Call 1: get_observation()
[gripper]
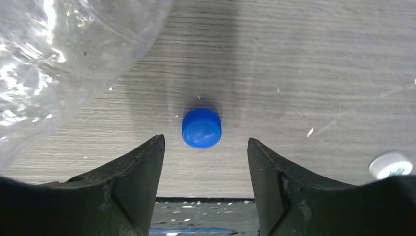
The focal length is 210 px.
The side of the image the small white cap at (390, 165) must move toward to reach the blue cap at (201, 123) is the left.
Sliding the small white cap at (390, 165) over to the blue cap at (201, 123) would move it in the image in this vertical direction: up.
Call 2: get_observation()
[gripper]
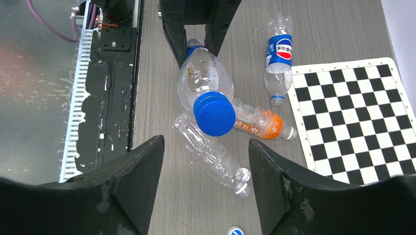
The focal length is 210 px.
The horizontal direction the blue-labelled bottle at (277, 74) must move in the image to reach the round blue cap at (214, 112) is left.
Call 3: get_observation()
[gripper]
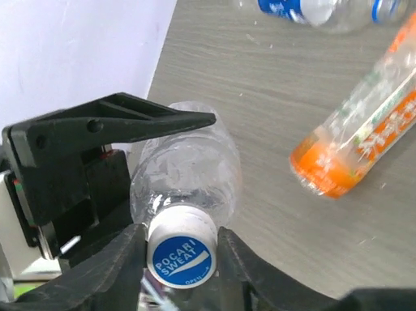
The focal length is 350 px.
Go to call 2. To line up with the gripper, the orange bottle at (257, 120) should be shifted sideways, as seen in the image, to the left.
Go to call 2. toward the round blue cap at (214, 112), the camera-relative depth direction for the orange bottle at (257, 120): closer
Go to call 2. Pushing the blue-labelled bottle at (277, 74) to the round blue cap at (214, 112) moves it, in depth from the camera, closer
